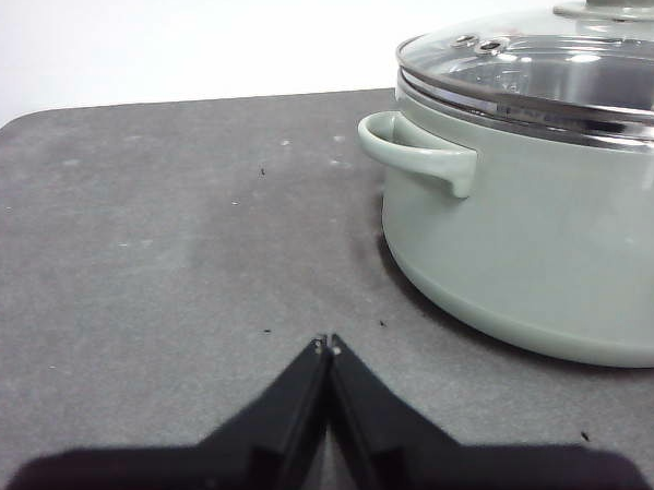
What's the camera's distance to the steamer near x=537, y=250? I need it in cm. Digits only.
23
Which has the larger distance to the camera, the surface at x=220, y=210 or the surface at x=289, y=39?
surface at x=289, y=39
Tell me the distance between the camera and the surface at x=105, y=446. I need it in cm. Digits only.
23
Measure the surface at x=220, y=210 to the steamer near x=537, y=250, straight line. I need it in cm. Digits only.
28
Tell me the distance from the viewpoint to the surface at x=376, y=383. I need it in cm. Digits only.
10
How far from the camera would you say the surface at x=42, y=120 is? I need it in cm. Digits only.
66
Less than 110 centimeters from the camera: is that where the surface at x=221, y=188 is? Write 1 for yes and 0 for no.
1
From the viewpoint of this shot, is the surface at x=48, y=445 under 10 centimeters away? Write 1 for yes and 0 for no.
0
